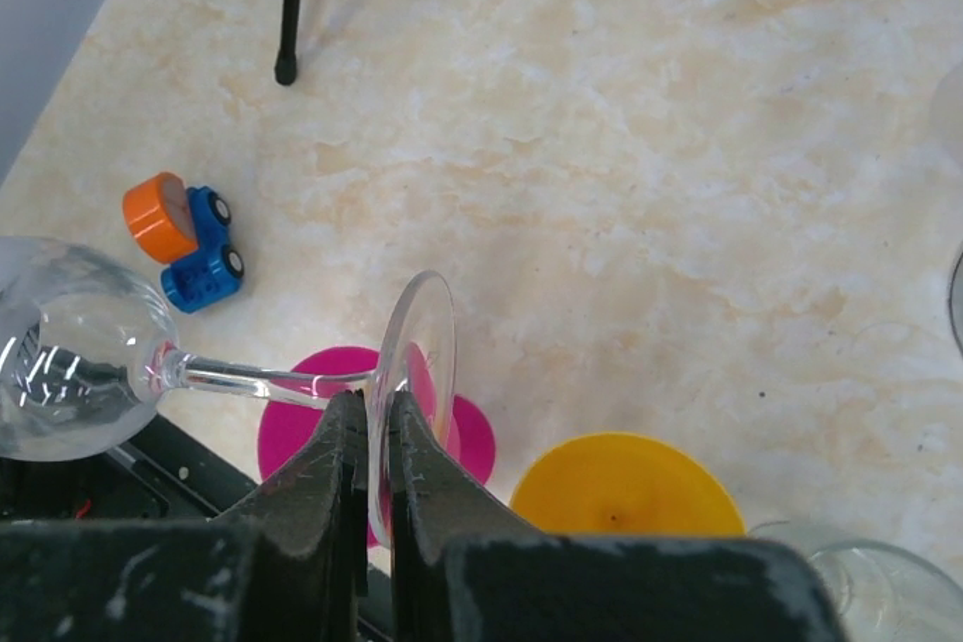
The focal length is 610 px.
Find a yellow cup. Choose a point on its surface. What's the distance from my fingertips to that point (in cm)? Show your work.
Where the fingertips would meet: pixel (378, 403), depth ≈ 14.9 cm
Yellow cup: pixel (612, 483), depth ≈ 22.9 cm
Forward = object depth - fingertip depth = 22.9 - 14.9 = 8.0 cm
Right of the fingertips ≈ 8.6 cm
Down from the fingertips ≈ 4.1 cm
Total distance = sqrt(forward^2 + right^2 + down^2) = sqrt(8.0^2 + 8.6^2 + 4.1^2) = 12.4 cm
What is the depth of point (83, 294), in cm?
17.0
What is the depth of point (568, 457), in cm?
22.9
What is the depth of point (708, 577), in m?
0.03
